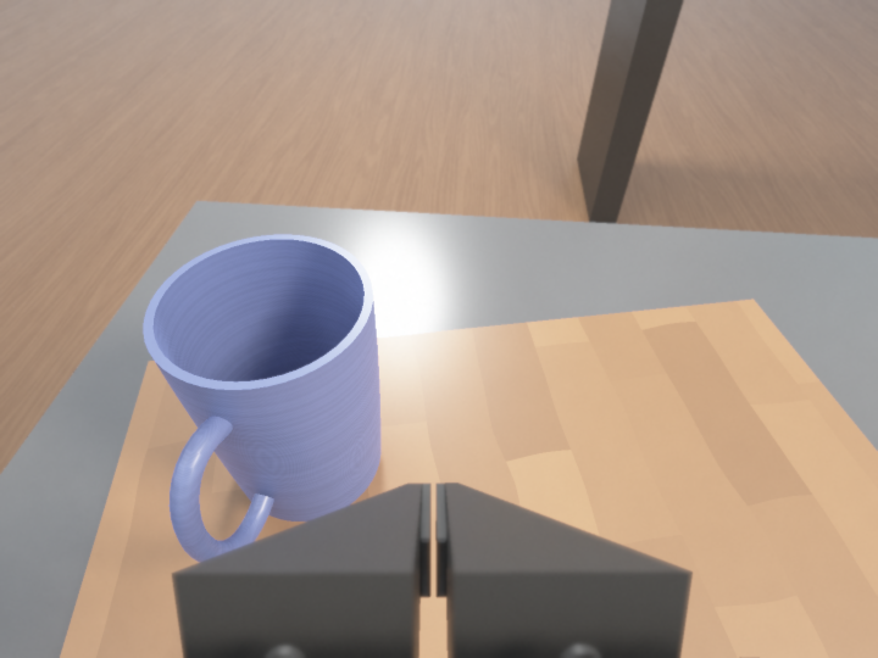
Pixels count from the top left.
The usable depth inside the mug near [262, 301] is 4.7 inches.
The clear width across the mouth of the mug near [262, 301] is 3.3 inches.
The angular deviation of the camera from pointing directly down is 44°.
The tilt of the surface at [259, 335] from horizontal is 87°.
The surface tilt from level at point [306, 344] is 87°.
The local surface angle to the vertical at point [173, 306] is 1°.
